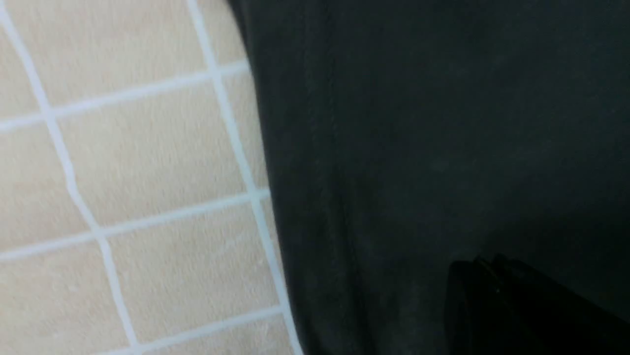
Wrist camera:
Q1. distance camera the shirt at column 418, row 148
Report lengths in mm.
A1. 135 mm.

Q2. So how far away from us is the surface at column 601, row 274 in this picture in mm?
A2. 144 mm.

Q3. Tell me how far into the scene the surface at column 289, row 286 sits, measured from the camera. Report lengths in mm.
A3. 141 mm.

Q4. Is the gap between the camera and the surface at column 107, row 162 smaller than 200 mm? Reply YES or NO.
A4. YES.

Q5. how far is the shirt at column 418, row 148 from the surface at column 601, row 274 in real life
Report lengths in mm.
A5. 74 mm.

